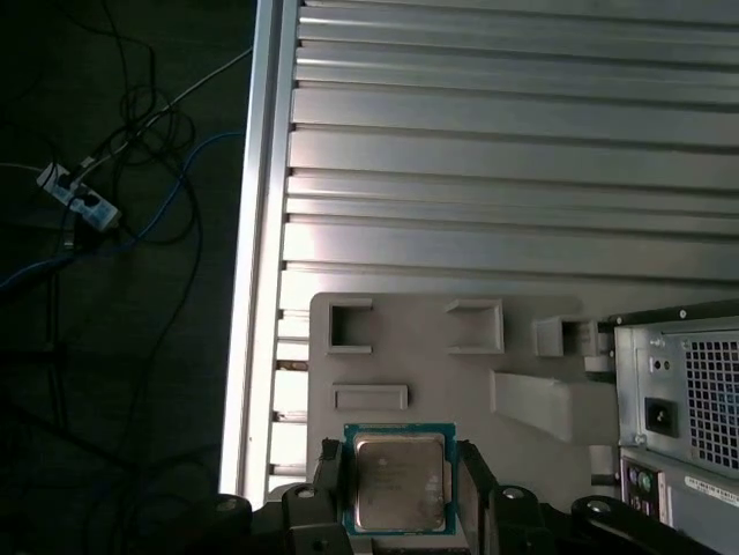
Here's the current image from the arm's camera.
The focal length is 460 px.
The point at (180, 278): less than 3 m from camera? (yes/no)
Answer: yes
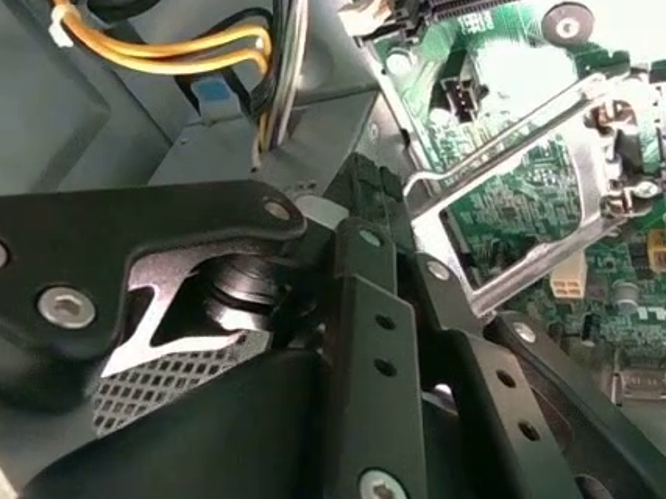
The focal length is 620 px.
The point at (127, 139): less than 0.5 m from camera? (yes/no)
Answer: yes
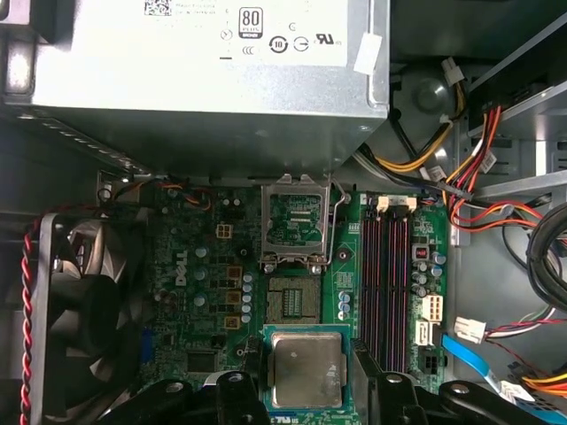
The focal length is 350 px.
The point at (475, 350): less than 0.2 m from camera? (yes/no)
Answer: no
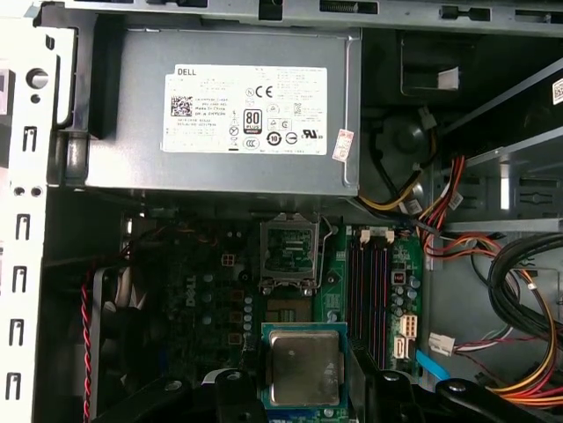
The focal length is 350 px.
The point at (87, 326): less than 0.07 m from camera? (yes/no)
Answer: no
